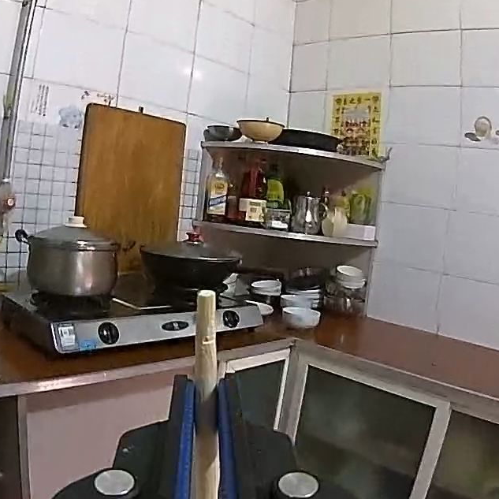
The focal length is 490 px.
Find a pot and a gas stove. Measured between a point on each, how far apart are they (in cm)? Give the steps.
Pot: at (70, 257), depth ≈ 119.2 cm
Gas stove: at (140, 314), depth ≈ 124.0 cm
Offset across the image ≈ 22.5 cm
Depth offset = 124.0 − 119.2 = 4.8 cm
Total distance = √(offset across the image² + depth offset²) = √(22.5² + 4.8²) = 23.0 cm
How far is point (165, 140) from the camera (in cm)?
176.9
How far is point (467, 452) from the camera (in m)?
1.15
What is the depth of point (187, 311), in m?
1.35
